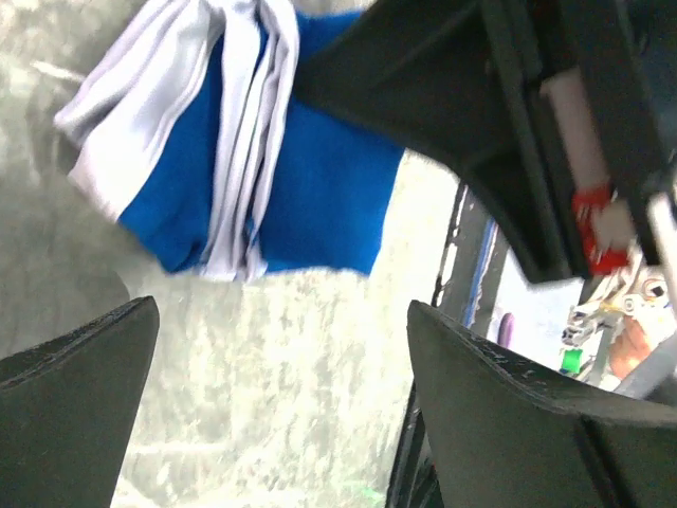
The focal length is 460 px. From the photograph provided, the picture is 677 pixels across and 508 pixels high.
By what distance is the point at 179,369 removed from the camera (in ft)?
0.577

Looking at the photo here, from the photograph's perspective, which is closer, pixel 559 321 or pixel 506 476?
pixel 506 476

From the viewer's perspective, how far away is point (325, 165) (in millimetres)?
169

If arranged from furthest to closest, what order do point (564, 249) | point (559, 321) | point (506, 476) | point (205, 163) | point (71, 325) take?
point (559, 321) > point (205, 163) > point (71, 325) > point (564, 249) > point (506, 476)

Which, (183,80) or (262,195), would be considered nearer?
(183,80)

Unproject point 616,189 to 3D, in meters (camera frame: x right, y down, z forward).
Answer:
(0.059, -0.014, 0.103)

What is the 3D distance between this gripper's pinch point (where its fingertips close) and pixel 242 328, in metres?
0.058

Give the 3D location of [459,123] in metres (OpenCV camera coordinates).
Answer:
(0.035, -0.038, 0.137)

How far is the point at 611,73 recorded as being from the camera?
10.1 centimetres

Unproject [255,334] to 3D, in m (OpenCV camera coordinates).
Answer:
(-0.038, 0.037, 0.206)

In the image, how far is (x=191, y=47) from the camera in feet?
0.475

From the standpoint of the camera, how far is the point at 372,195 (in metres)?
0.172

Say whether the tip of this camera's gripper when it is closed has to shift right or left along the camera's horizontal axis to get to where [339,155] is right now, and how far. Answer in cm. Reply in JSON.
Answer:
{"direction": "right", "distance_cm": 1.9}

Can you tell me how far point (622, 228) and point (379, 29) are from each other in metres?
0.097

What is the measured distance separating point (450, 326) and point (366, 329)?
168mm

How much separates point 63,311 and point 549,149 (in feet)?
0.475

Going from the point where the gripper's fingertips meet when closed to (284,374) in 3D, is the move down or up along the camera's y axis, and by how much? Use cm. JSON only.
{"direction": "down", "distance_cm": 4.2}

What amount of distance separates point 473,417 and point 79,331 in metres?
0.091

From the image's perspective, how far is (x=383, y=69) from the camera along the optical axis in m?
0.152

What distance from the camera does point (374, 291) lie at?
0.280 metres

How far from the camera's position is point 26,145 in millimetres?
117

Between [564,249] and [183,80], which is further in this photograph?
[183,80]

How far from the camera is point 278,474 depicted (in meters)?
0.246

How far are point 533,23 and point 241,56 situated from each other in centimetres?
9.1

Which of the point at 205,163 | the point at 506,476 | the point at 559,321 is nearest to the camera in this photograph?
the point at 506,476

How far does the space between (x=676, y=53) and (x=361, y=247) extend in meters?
0.103

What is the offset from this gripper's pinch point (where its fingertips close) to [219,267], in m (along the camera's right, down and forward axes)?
(-0.026, -0.013, 0.022)
